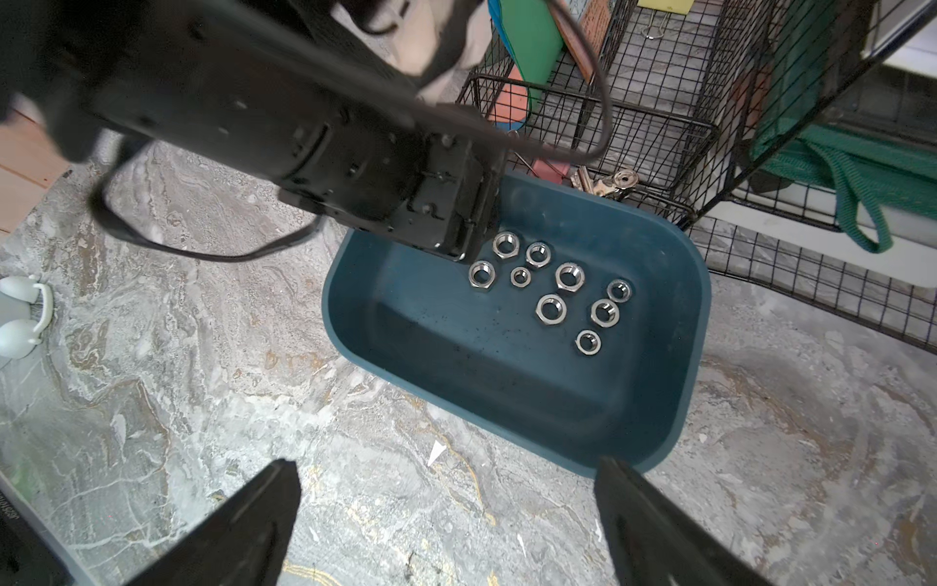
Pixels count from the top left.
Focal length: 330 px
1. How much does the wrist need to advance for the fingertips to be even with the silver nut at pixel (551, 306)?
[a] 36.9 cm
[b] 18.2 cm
b
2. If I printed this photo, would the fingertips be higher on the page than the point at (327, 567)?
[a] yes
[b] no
a
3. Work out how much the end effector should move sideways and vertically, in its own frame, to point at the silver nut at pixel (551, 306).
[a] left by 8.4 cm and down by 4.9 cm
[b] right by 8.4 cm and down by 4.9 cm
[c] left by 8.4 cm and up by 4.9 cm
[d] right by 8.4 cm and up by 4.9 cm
b
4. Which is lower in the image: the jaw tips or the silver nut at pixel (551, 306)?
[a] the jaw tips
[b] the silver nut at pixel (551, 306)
a
